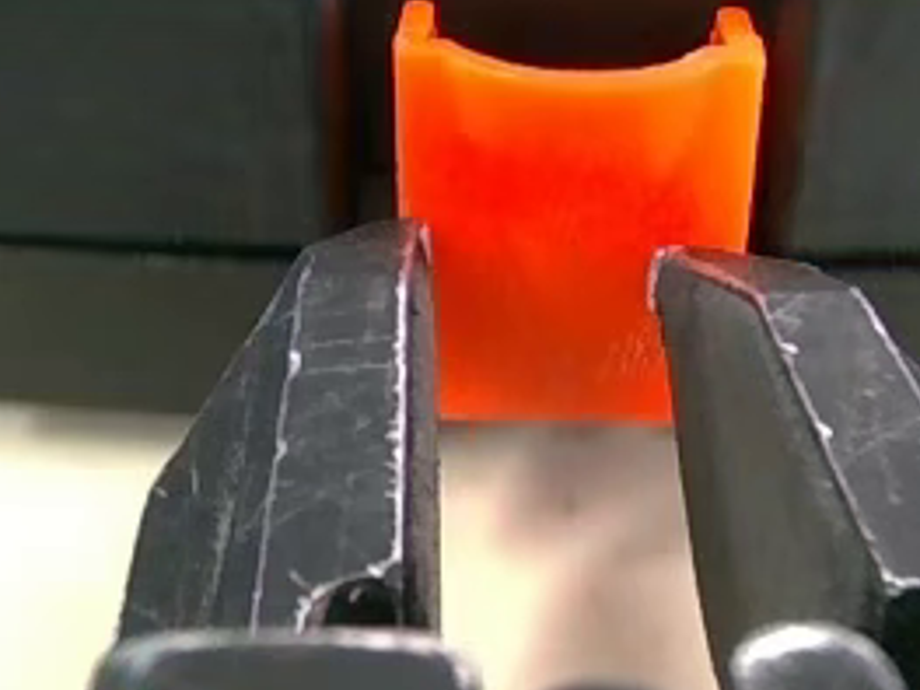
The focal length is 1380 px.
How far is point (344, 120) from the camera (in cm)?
11.5
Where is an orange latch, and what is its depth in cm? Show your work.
Position in the image: (550, 183)
Edge pixels: (400, 209), (746, 217)
Size in the image = √((746 − 400)² + (217 − 209)²) = 346 px
Physical size ≈ 2.8 cm
Depth = focal length × physical size ÷ size in the image = 1380 × 2.8 ÷ 346 = 11.2 cm
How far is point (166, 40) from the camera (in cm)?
10.8
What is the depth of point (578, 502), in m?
0.132
